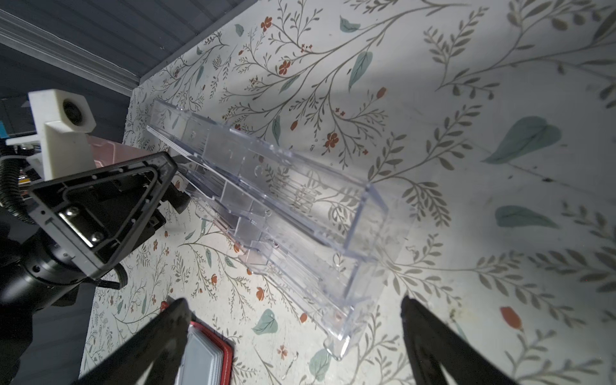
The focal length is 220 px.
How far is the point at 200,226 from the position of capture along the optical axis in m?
0.289

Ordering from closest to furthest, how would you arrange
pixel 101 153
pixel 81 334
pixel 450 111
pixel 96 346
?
pixel 450 111 < pixel 101 153 < pixel 96 346 < pixel 81 334

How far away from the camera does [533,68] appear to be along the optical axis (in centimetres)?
11.9

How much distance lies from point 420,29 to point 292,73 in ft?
0.388

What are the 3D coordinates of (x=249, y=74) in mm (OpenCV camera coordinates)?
(-61, -134, 271)

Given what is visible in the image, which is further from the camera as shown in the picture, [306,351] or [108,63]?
[108,63]

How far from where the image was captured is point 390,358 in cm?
14.0

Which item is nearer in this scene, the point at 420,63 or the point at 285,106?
the point at 420,63

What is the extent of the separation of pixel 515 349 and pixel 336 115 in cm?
17.6

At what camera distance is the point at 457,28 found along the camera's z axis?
5.66 inches

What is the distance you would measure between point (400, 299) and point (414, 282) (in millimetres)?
14

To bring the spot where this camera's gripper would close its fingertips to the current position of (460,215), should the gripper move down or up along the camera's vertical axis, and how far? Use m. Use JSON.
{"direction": "up", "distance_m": 0.036}

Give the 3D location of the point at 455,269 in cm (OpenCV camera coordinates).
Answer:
(9.3, 4.4, 12.7)

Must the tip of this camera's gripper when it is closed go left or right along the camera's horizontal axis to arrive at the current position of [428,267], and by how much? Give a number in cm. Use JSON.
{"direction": "right", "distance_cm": 8.1}

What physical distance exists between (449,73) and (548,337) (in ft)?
0.475

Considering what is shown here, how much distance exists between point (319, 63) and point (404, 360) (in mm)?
230

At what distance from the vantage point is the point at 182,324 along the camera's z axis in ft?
0.282

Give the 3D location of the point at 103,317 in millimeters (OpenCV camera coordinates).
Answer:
(-410, 252, 453)

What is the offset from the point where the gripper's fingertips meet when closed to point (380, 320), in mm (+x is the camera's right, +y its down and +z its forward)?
(55, 32, 51)

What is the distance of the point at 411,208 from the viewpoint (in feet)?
0.475

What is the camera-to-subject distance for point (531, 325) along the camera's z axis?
10.7 cm

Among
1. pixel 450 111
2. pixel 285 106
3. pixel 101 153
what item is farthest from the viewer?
pixel 101 153

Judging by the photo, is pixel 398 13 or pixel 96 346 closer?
pixel 398 13

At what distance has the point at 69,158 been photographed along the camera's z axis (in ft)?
0.570

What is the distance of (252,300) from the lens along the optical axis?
0.713 ft

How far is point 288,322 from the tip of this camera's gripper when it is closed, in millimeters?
111

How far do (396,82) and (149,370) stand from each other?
203 mm
